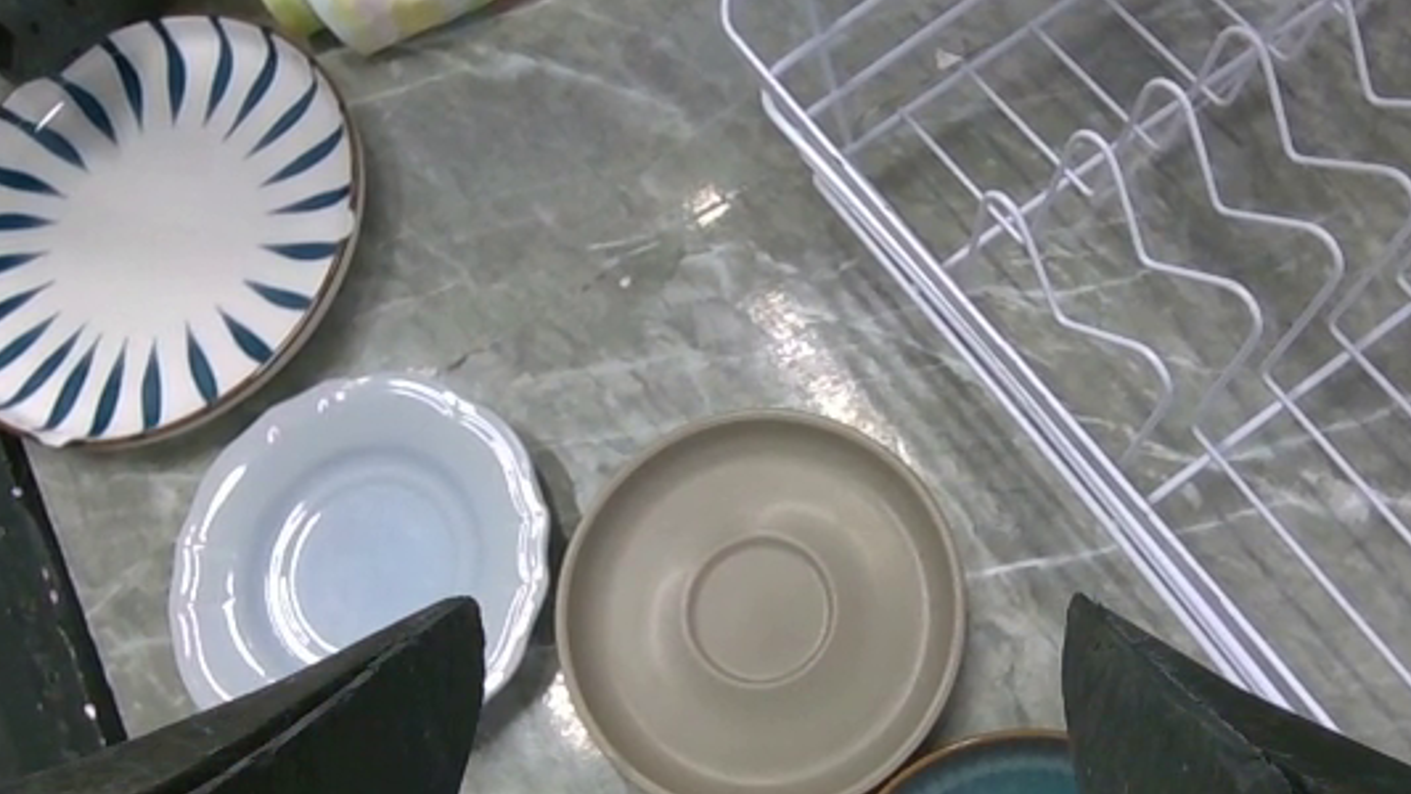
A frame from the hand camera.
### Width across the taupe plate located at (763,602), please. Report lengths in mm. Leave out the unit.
141

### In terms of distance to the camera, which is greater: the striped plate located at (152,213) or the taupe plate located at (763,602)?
striped plate

